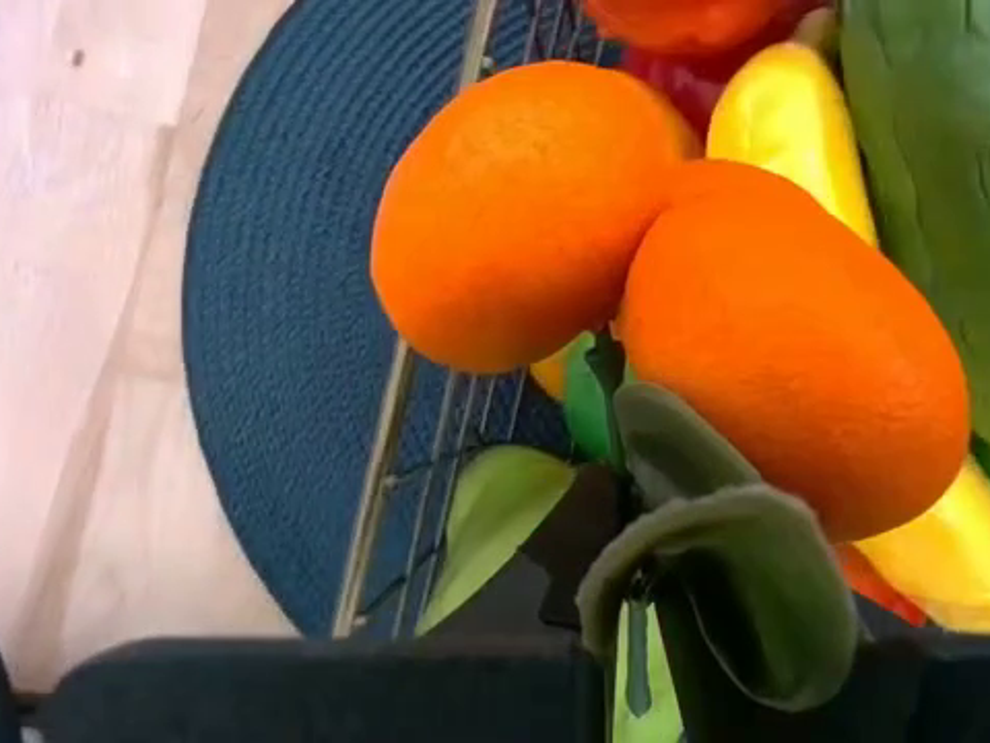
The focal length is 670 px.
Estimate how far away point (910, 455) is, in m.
0.093
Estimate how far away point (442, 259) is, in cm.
11.5
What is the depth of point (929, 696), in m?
0.035
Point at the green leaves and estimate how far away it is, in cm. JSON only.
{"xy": [706, 556], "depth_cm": 7.0}
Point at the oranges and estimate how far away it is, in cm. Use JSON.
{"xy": [780, 341], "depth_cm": 9.3}
